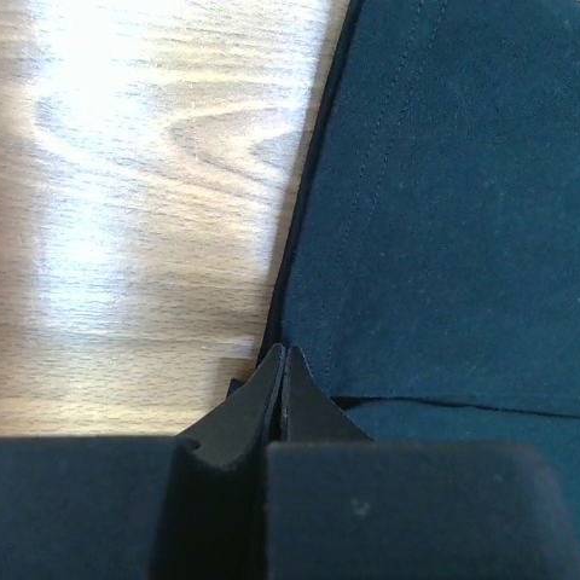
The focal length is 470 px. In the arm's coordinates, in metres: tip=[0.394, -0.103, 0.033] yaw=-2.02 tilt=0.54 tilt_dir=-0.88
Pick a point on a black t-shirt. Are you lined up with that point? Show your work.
Black t-shirt: at (496, 218)
Spot straight below the gripper: (278, 339)
Gap right in the picture ≈ 0.077 m
Gap up in the picture ≈ 0.037 m
Picture right, in the arm's axes = (cos(yaw), sin(yaw)) = (cos(-2.02), sin(-2.02)) = (-0.434, -0.901)
Picture up, in the arm's axes = (-sin(yaw), cos(yaw)) = (0.901, -0.434)
Move = gap right · picture right + gap up · picture up = 0.077 · (-0.434, -0.901) + 0.037 · (0.901, -0.434) = (0.000, -0.085) m
New position = tip + move = (0.394, -0.103) + (0.000, -0.085) = (0.394, -0.188) m
Length of the move = √(0.000² + (-0.085)²) = 0.085 m
Lined up (within 0.02 m)? 0.085 ≥ 0.02, so no
